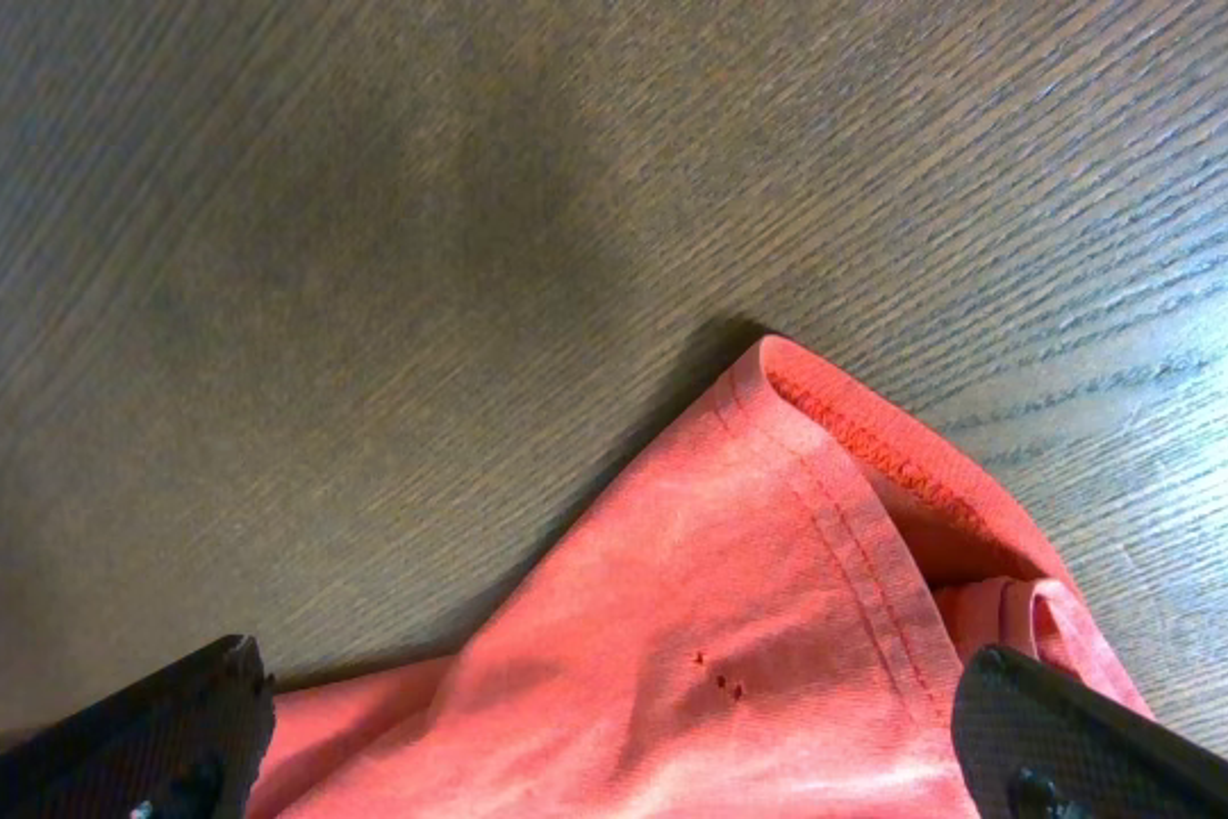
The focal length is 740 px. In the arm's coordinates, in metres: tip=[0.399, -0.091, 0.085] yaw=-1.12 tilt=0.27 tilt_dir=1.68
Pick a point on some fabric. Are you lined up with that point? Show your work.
Fabric: at (706, 672)
Spot straight below the gripper: (704, 440)
Offset right in the image ≈ 0.004 m
Offset up in the image ≈ -0.064 m
Image right, in the arm's axes = (cos(yaw), sin(yaw)) = (cos(-1.12), sin(-1.12)) = (0.436, -0.900)
Image up, in the arm's axes = (-sin(yaw), cos(yaw)) = (0.900, 0.436)
Move = offset right × image right + offset up × image up = 0.004 × (0.436, -0.900) + (-0.064) × (0.900, 0.436) = (-0.056, -0.032) m
Target = tip + move = (0.399, -0.091) + (-0.056, -0.032) = (0.343, -0.123) m
Distance to move = √((-0.056)² + (-0.032)²) = 0.064 m
Lined up (within 0.02 m)? 0.064 ≥ 0.02, so no
